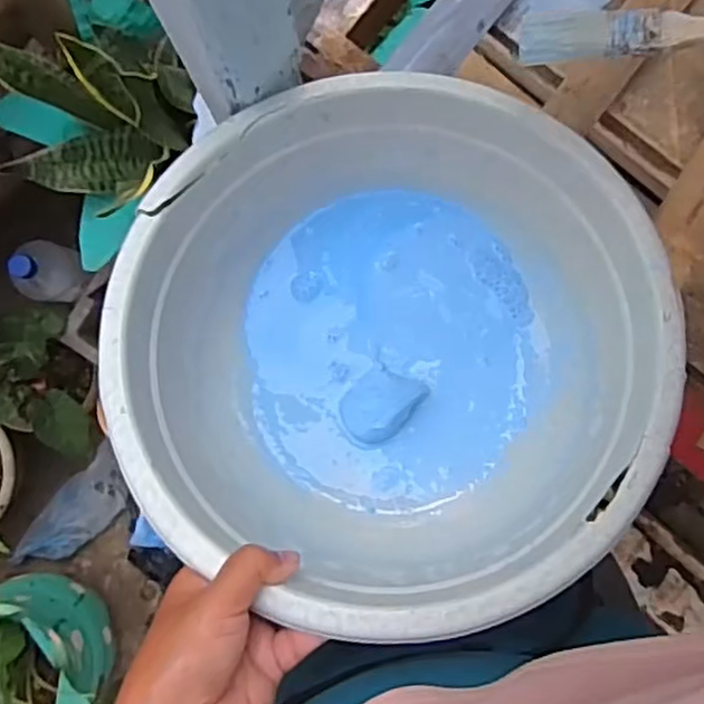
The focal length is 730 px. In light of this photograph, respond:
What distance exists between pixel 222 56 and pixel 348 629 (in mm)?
285

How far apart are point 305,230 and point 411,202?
7.5 centimetres

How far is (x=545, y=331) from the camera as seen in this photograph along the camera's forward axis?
0.47 meters

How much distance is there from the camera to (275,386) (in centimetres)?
47.0

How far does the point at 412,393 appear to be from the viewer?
469 mm

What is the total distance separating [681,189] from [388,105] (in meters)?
0.22

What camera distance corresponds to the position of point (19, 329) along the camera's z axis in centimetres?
102.7

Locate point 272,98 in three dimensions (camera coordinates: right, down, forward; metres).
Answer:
(-0.044, -0.145, 0.423)

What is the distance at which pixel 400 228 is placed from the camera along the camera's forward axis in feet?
1.63

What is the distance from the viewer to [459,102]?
425mm

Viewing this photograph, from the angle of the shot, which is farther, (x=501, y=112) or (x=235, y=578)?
(x=501, y=112)

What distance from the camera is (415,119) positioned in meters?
0.44

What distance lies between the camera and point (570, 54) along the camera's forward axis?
36.9 cm

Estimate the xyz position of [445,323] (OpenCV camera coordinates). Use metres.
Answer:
(0.064, -0.019, 0.486)

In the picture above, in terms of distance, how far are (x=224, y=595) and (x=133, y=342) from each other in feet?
0.48

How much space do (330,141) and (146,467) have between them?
0.23 metres

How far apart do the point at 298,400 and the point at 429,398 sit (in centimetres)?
8.6

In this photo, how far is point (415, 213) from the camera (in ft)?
1.63

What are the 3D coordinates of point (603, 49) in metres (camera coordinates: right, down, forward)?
(0.129, -0.153, 0.365)
